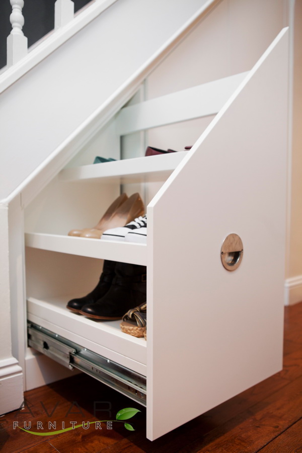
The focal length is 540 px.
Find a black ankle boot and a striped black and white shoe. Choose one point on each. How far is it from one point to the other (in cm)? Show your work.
Black ankle boot: at (120, 293), depth ~ 184.8 cm
Striped black and white shoe: at (125, 229), depth ~ 172.2 cm
Gap across the image ~ 21.9 cm
Depth gap = 184.8 - 172.2 = 12.6 cm
Straight-line distance = sqrt(gap across the image**2 + depth gap**2) = sqrt(21.9**2 + 12.6**2) = 25.3 cm
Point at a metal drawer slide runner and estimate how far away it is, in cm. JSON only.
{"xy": [87, 362], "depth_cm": 166.7}
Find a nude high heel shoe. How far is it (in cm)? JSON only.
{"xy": [119, 216], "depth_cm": 204.7}
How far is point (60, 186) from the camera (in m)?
2.172
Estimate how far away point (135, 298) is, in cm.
186.2
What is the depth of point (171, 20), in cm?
201.2
